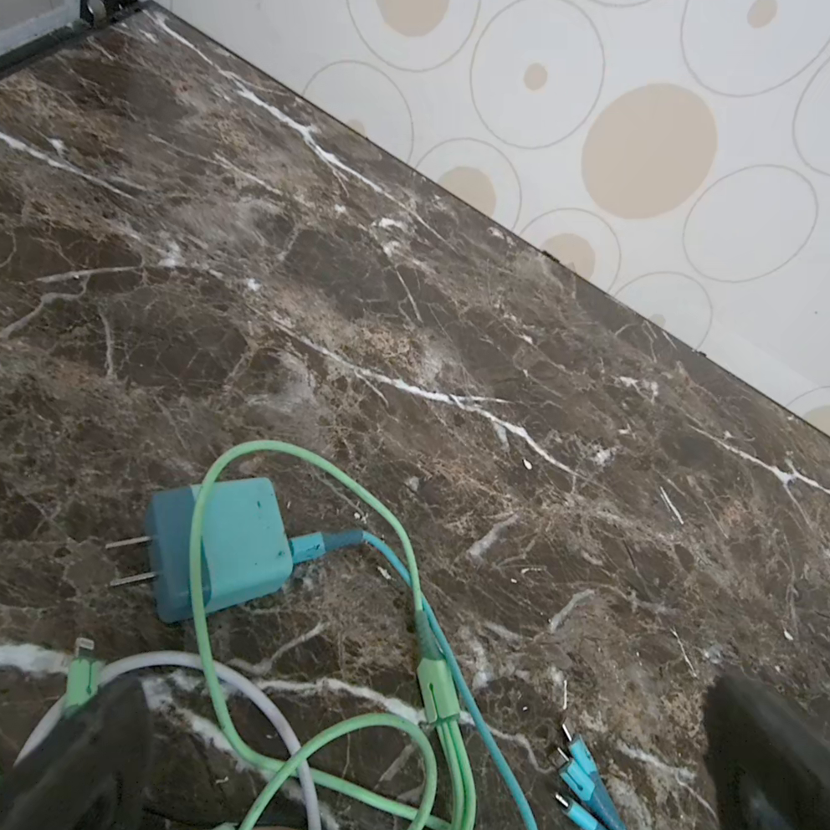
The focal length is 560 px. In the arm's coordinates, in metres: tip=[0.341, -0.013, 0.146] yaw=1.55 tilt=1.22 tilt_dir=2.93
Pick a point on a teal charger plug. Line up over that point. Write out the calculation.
Teal charger plug: pixel (251, 560)
Where the gripper would land: (234, 812)
Error right in the picture ≈ -0.013 m, ignoring height (the point only appears right of the landing spot because of the viewpoint)
Error up in the picture ≈ 0.071 m
Picture right, in the arm's axes = (cos(yaw), sin(yaw)) = (cos(1.55), sin(1.55)) = (0.021, 1.000)
Picture up, in the arm's axes = (-sin(yaw), cos(yaw)) = (-1.000, 0.021)
Move = error right × picture right + error up × picture up = -0.013 × (0.021, 1.000) + 0.071 × (-1.000, 0.021) = (-0.071, -0.012) m
New position = tip + move = (0.341, -0.013) + (-0.071, -0.012) = (0.270, -0.025) m
Length of the move = √((-0.071)² + (-0.012)²) = 0.072 m
Lined up already (within 0.02 m)? 0.072 ≥ 0.02, so no
